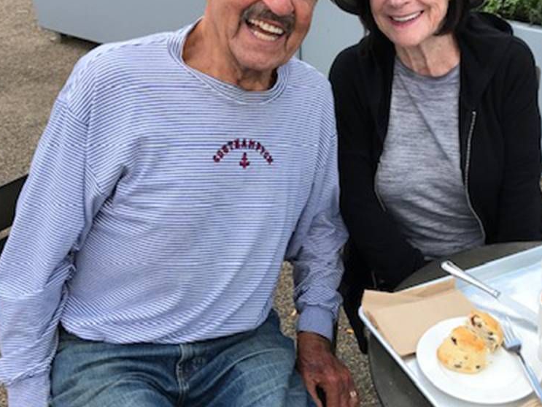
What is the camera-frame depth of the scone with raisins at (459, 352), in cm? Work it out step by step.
Edges: (436, 352), (489, 352)
Physical span across the view ≈ 10.0 cm
Span in pixels = 489 - 436 = 53 px
Focal length ≈ 730 px
Depth = focal length * physical span / span in pixels = 730 * 10.0 / 53 = 137.7 cm
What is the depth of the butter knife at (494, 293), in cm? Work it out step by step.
Edges: (441, 263), (536, 323)
Physical span across the view ≈ 24.5 cm
Span in pixels = sqrt((536 - 441)^2 + (323 - 263)^2) = 112 px
Depth = focal length * physical span / span in pixels = 730 * 24.5 / 112 = 159.7 cm
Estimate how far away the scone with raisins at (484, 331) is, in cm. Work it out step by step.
Edges: (473, 310), (502, 345)
Physical span across the view ≈ 8.8 cm
Span in pixels = sqrt((502 - 473)^2 + (345 - 310)^2) = 45 px
Depth = focal length * physical span / span in pixels = 730 * 8.8 / 45 = 142.8 cm
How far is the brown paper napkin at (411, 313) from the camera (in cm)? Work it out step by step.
Edges: (379, 333), (454, 279)
Physical span across the view ≈ 19.4 cm
Span in pixels = sqrt((454 - 379)^2 + (333 - 279)^2) = 92 px
Depth = focal length * physical span / span in pixels = 730 * 19.4 / 92 = 153.9 cm
